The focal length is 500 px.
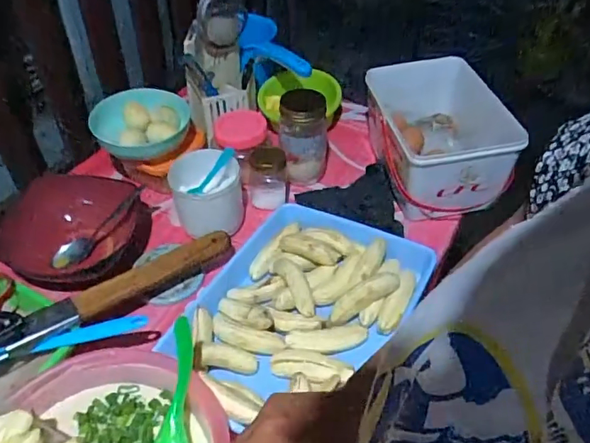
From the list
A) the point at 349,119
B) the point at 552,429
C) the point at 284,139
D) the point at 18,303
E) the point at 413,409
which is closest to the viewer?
the point at 552,429

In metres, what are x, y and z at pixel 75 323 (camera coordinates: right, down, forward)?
(-0.254, 0.118, 0.576)

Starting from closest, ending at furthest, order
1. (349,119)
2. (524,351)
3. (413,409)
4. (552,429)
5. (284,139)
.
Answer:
(552,429)
(524,351)
(413,409)
(284,139)
(349,119)

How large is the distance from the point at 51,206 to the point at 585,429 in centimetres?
71.7

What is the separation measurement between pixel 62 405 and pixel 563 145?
20.55 inches

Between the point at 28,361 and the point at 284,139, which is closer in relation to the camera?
the point at 28,361

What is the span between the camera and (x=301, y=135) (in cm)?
74.6

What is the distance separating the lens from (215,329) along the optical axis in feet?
1.982

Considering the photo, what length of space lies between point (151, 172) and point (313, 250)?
29.3 cm

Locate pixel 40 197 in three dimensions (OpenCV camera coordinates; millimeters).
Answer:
(-361, -35, 705)

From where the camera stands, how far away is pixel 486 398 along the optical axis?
0.215m

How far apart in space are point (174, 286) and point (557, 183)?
483 mm

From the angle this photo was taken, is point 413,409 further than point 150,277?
No

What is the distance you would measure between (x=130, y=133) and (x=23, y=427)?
43.7 cm

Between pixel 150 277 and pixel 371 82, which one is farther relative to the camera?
pixel 371 82

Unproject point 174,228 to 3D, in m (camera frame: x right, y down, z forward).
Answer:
(-0.178, 0.011, 0.737)

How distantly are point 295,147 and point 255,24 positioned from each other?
0.895 ft

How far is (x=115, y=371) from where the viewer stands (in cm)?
52.2

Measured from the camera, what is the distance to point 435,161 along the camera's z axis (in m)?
0.640

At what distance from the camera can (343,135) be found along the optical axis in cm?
89.2

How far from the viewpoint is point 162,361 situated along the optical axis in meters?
0.519

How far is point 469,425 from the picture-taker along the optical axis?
0.704ft

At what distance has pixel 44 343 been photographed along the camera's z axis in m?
0.559
